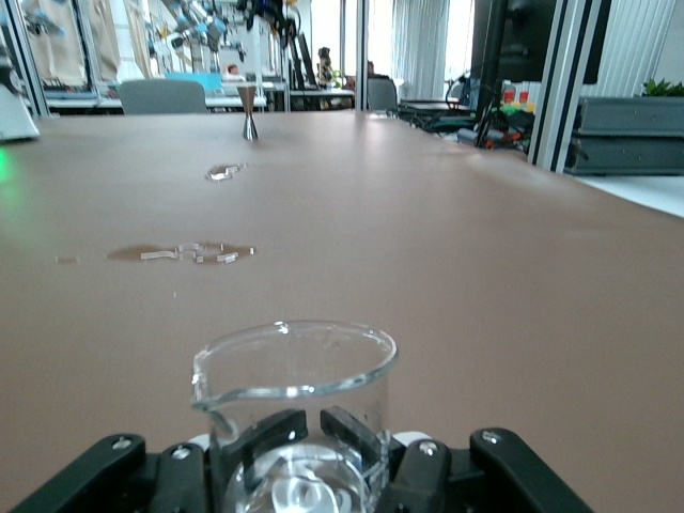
(1) the depth at the spot at (153, 97), in mm? Roughly is fine.
Solution: 2272
(2) the depth at the spot at (48, 228), in mm? Roughly is fine.
Solution: 409
(3) the depth at the spot at (521, 420), in mm? Roughly is fine.
Solution: 186
